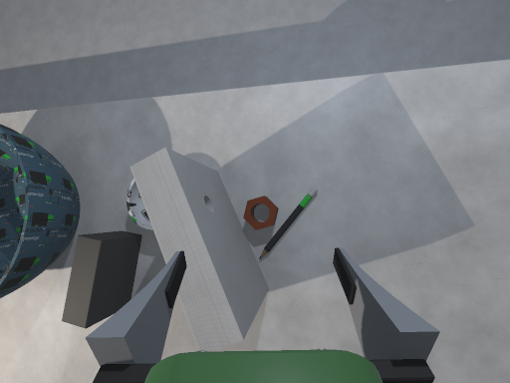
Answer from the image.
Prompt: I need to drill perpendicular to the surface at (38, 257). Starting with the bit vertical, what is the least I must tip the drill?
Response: 78°

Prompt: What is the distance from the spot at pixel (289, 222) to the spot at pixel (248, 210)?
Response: 5 centimeters

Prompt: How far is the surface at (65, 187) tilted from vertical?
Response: 23°

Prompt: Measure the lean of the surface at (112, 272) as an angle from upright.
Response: 0°

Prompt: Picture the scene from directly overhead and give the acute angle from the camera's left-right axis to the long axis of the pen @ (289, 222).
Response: 51°

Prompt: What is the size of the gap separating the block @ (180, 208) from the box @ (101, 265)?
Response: 10 centimeters

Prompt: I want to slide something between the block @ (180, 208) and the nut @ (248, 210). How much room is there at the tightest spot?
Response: 1 centimeter

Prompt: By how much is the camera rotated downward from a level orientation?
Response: 77°

